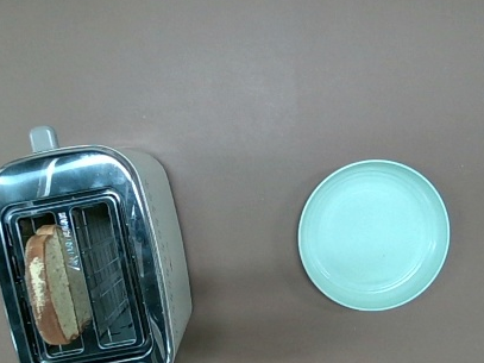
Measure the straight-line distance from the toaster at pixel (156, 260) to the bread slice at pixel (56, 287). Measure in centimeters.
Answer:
9.1 centimeters
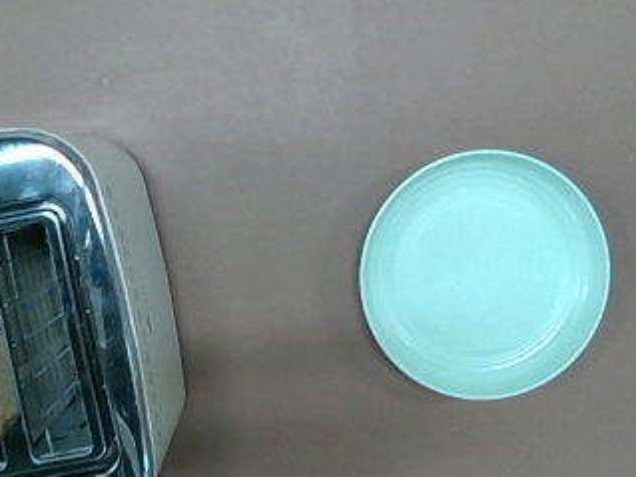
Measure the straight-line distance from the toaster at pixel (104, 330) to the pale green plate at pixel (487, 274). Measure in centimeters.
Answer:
32.1 centimeters
